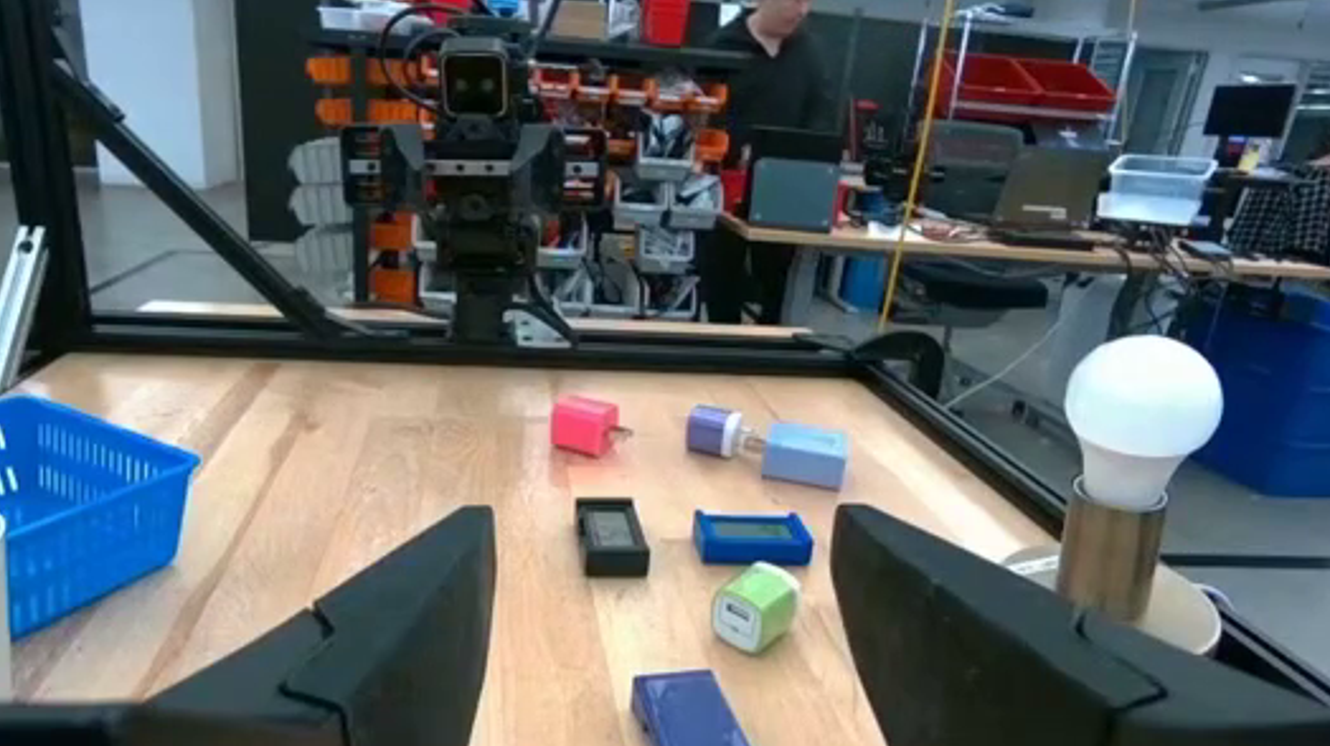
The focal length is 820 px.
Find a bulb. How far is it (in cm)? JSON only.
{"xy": [1145, 389], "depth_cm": 34.3}
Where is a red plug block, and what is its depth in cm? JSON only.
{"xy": [587, 417], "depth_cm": 57.1}
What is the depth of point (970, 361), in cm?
328.4
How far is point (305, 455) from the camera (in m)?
0.541
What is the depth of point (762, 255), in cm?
258.6
